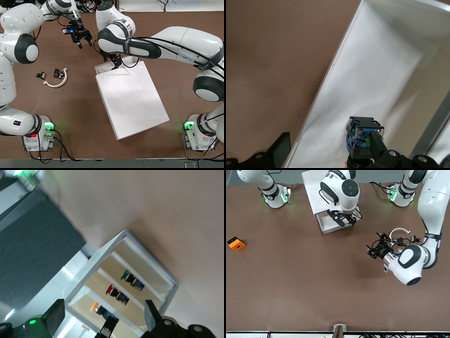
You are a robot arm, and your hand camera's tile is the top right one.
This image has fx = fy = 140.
- I need to know: is pixel column 267, row 47 nearer the camera than pixel column 368, row 126 is?
- no
- Any idea how far the button near column 362, row 142 is from pixel column 392, row 103?
- 0.066m
- Pixel column 392, row 103 — depth?
- 0.177m
